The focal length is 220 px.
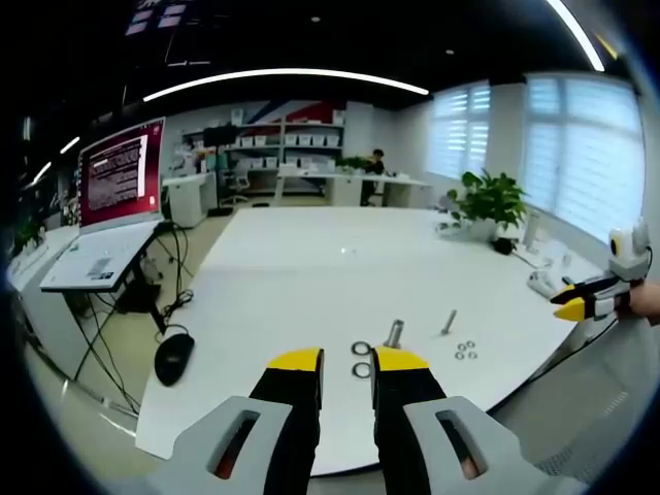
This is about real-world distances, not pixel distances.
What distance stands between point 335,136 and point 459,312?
18.064ft

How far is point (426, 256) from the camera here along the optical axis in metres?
0.733

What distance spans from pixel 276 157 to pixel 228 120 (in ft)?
5.787

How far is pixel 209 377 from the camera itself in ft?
0.843

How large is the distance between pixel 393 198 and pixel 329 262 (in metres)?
3.597

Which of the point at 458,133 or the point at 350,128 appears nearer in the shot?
the point at 458,133

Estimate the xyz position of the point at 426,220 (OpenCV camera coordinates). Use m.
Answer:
(0.465, -0.180, 1.180)

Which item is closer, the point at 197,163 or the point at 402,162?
the point at 197,163

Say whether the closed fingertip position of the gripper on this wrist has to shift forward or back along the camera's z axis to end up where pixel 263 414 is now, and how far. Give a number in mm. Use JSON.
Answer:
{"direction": "back", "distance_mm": 71}

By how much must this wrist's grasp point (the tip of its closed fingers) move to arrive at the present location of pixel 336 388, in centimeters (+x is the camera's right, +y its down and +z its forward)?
(-1.0, 15.5, 15.8)

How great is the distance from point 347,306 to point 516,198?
3.058ft

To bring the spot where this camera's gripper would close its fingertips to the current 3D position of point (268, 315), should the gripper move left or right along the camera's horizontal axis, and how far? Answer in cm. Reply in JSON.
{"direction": "left", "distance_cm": 15.4}

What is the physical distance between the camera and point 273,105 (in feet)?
14.733

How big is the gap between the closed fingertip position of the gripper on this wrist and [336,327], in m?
0.298

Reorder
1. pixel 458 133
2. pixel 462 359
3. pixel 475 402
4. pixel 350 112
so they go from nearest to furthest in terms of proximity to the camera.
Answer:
pixel 475 402 < pixel 462 359 < pixel 458 133 < pixel 350 112

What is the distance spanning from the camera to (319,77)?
13.167ft

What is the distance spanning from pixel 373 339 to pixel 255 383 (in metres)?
0.224

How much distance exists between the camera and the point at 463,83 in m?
2.529

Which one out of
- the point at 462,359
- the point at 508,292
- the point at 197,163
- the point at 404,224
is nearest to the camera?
the point at 462,359

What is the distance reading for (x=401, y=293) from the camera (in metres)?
0.523

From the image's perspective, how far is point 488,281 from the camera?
23.52 inches

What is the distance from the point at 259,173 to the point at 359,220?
182.64 inches

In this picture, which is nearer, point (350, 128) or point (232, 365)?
point (232, 365)

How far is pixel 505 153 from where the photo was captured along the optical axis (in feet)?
6.937

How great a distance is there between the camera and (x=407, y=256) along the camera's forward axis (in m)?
0.727

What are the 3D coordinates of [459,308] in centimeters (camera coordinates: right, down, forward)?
(28.0, 14.0, 47.0)

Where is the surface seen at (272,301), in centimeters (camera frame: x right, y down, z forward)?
(-16.0, 11.0, 45.8)
